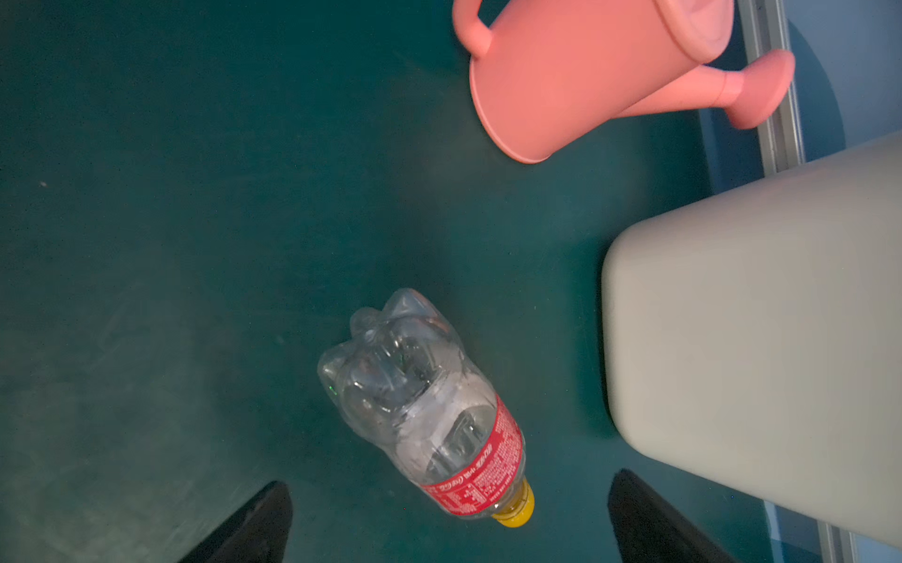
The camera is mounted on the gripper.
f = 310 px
**Question:** What about the white plastic bottle, within 0.07 meters of the jaw tips?
Options: No | Yes
**Answer:** Yes

**Question:** What about the pink watering can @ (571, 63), within 0.4 meters of the jaw tips?
Options: No | Yes
**Answer:** Yes

